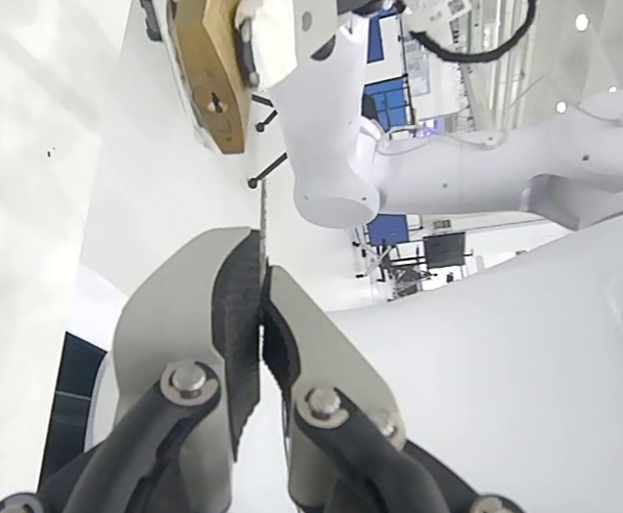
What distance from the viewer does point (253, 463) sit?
0.390 meters

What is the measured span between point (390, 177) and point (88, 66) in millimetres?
323

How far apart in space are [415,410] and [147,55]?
1936 millimetres

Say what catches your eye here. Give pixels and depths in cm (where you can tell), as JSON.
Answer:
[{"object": "padlock", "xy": [211, 40], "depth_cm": 11.3}, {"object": "thin key", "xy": [263, 216]}]

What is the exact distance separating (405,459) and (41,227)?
346 mm

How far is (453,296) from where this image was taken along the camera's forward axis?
1.432ft

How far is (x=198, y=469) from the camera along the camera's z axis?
0.272 ft

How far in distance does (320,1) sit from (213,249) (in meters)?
0.090

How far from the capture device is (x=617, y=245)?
15.14 inches

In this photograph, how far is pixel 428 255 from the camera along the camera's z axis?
4.876 metres

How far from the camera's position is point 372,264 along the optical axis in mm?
5165

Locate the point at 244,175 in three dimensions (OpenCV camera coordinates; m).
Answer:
(-0.389, -0.468, 2.894)

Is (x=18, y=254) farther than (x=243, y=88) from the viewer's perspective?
Yes

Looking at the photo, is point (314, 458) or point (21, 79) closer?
point (314, 458)

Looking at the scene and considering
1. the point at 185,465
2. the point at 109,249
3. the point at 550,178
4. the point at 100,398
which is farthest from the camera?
the point at 109,249

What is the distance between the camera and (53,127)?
0.375m

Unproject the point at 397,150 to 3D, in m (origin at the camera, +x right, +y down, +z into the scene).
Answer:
(0.093, -0.116, 0.561)

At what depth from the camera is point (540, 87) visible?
5.765 metres
